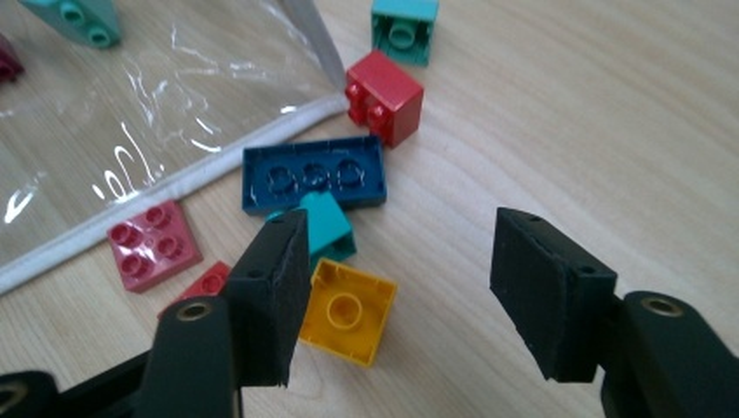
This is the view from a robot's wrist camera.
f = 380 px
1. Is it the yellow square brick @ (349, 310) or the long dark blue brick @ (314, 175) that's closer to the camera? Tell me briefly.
That's the yellow square brick.
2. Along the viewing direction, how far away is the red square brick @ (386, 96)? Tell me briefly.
The camera is 16.3 centimetres from the red square brick @ (386, 96).
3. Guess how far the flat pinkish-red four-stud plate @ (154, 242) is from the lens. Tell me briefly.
16.5 centimetres from the camera.
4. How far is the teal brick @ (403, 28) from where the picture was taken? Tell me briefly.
I'd say 18.7 centimetres.
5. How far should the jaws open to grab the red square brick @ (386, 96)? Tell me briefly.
4.4 centimetres or so.
